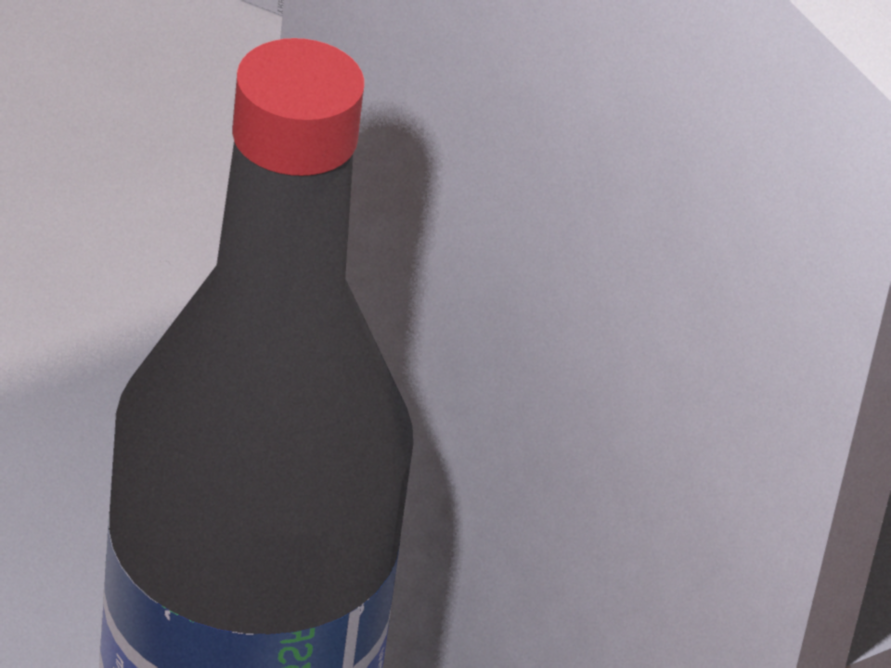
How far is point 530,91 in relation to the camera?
0.969 metres

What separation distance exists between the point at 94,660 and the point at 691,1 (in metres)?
0.378

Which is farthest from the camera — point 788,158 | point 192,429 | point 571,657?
point 571,657

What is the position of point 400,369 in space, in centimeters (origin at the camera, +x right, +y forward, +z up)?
(-1.2, 107.8, -1.0)

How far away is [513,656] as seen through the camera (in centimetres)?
107.0

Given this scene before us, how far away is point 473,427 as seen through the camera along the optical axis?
1.050 metres

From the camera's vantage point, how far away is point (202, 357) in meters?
0.965

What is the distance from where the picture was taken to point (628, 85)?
3.043ft

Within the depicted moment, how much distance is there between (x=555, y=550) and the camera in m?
1.031

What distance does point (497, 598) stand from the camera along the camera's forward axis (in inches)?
42.06

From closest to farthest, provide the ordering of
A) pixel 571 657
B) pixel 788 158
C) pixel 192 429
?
pixel 788 158, pixel 192 429, pixel 571 657

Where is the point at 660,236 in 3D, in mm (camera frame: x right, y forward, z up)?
(51, 936, 23)

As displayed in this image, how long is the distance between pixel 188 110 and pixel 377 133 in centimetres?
34.0

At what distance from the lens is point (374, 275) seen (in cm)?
107.4

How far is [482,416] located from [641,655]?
3.22 inches

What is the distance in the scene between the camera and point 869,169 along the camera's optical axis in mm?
851

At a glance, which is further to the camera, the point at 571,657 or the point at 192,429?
the point at 571,657

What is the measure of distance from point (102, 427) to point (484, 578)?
0.741 feet

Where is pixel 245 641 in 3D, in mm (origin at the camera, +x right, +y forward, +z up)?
(-51, 999, -78)

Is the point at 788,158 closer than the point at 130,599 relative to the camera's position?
Yes

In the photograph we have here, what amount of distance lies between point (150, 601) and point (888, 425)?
0.212m

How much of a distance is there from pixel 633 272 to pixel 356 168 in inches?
5.34

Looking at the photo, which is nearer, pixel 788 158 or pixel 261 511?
pixel 788 158
